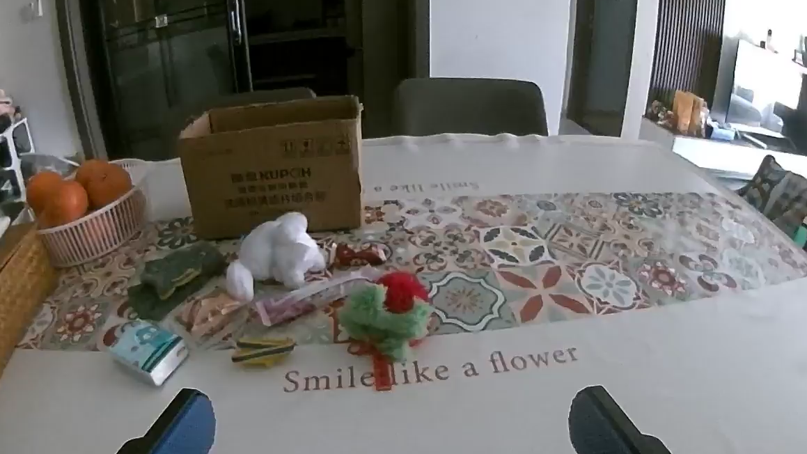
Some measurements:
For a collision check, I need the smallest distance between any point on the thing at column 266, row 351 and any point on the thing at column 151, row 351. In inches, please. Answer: 2 inches
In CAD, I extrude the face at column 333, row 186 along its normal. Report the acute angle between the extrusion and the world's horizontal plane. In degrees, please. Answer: 0 deg
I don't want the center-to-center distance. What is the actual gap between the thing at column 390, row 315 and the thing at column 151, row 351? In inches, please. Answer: 6 inches
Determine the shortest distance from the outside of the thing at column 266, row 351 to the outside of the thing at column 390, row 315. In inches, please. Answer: 2 inches
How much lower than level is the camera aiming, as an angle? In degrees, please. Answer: 31 deg
